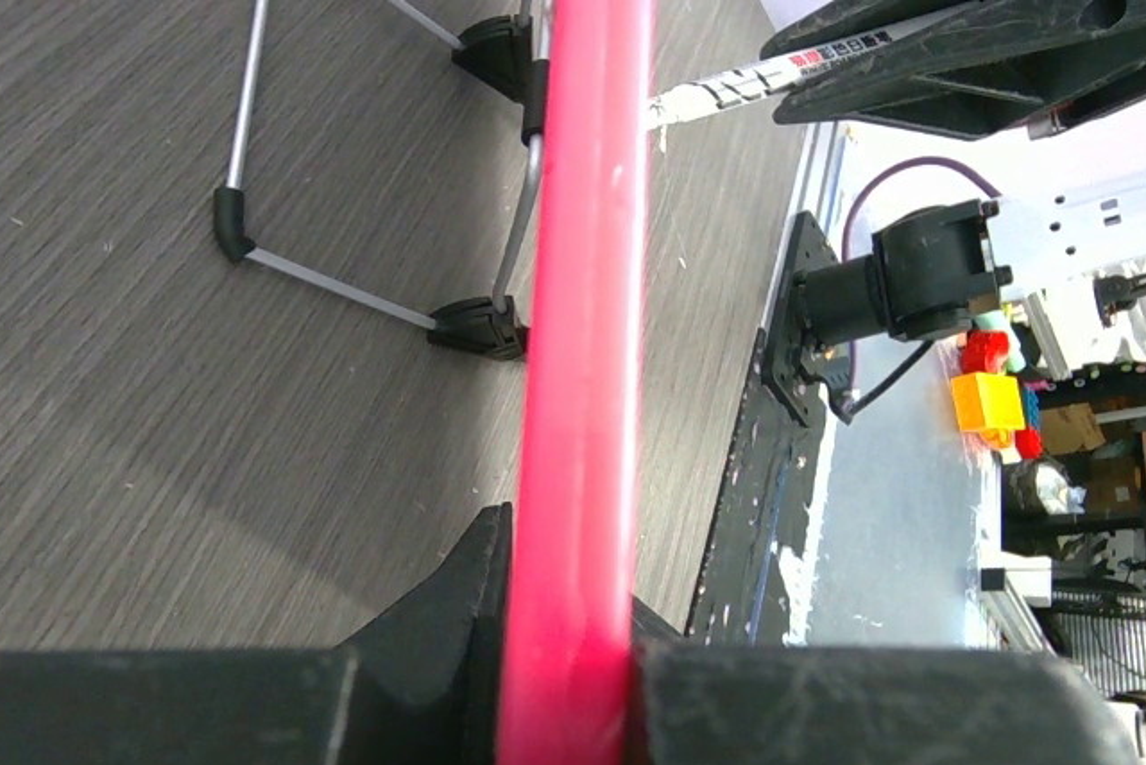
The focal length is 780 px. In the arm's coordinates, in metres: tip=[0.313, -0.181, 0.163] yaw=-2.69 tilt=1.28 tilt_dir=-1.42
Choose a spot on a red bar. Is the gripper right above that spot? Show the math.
Red bar: pixel (581, 599)
Where the gripper would land: (204, 581)
Offset right in the picture ≈ -0.054 m, after correcting for the viewing angle (in raw pixels, the point is right of the landing spot)
Offset up in the picture ≈ -0.019 m
Picture right, in the arm's axes = (cos(yaw), sin(yaw)) = (cos(-2.69), sin(-2.69)) = (-0.900, -0.436)
Picture up, in the arm's axes = (-sin(yaw), cos(yaw)) = (0.436, -0.900)
Move = offset right × picture right + offset up × picture up = -0.054 × (-0.900, -0.436) + (-0.019) × (0.436, -0.900) = (0.040, 0.041) m
New position = tip + move = (0.313, -0.181) + (0.040, 0.041) = (0.353, -0.140) m
Length of the move = √(0.040² + 0.041²) = 0.057 m
Lined up (within 0.02 m)? 0.057 ≥ 0.02, so no
